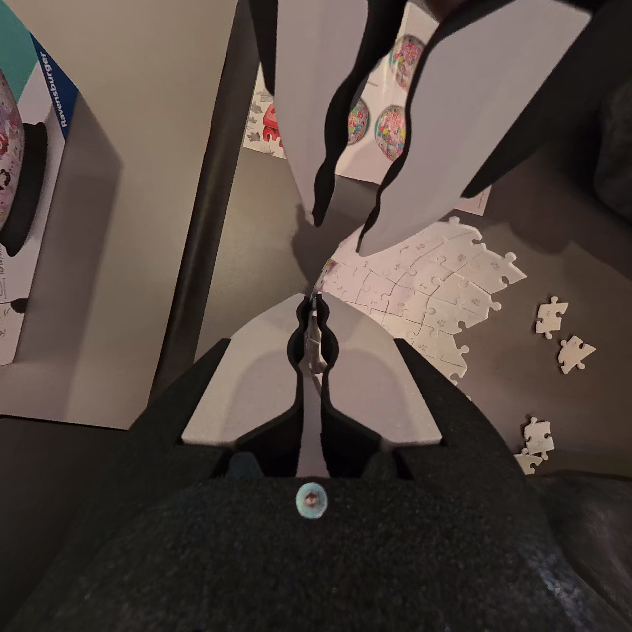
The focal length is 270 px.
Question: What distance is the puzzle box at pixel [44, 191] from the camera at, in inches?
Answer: 6.8 inches

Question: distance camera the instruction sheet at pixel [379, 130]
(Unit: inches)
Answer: 8.6 inches

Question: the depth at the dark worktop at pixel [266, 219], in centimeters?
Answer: 20.4 centimeters

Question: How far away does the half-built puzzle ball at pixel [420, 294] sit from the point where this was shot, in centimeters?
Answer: 19.1 centimeters

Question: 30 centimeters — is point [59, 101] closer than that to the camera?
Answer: Yes

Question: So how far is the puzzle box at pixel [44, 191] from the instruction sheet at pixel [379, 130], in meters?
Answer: 0.244 meters

